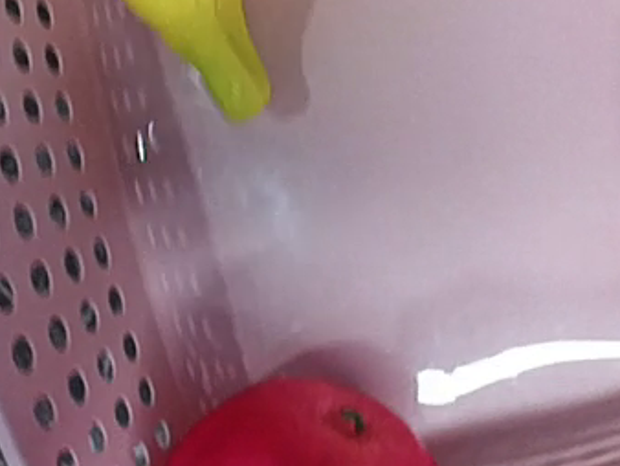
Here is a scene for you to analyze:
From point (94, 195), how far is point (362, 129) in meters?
0.083

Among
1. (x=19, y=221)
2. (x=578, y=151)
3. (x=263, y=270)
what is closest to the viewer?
(x=19, y=221)

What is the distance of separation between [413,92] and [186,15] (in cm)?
7.2

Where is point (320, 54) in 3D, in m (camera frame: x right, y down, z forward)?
(0.003, -0.052, 0.180)

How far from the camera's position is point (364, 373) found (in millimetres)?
195

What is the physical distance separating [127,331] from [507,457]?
0.128m

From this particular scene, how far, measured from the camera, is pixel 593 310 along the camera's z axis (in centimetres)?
18.1

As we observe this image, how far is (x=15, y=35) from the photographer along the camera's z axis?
15.6 cm

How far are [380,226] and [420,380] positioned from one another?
5.1 centimetres

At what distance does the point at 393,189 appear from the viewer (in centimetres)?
18.4

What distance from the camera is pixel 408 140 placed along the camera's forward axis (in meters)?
0.181

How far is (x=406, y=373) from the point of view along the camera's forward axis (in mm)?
193

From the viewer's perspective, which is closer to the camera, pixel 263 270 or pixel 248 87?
pixel 248 87

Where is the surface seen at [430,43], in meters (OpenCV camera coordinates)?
(0.035, -0.055, 0.175)

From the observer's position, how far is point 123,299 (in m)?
0.186

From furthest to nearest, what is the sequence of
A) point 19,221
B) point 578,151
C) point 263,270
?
point 263,270, point 578,151, point 19,221

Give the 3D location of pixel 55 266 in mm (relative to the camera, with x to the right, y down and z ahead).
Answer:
(-67, 9, 157)

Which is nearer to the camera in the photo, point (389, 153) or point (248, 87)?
point (248, 87)

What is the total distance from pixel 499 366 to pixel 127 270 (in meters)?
0.119

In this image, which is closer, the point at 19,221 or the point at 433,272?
the point at 19,221

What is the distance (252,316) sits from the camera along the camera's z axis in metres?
0.197

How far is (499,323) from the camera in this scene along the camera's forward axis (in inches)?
7.31

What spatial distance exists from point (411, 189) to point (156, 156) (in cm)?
7.9
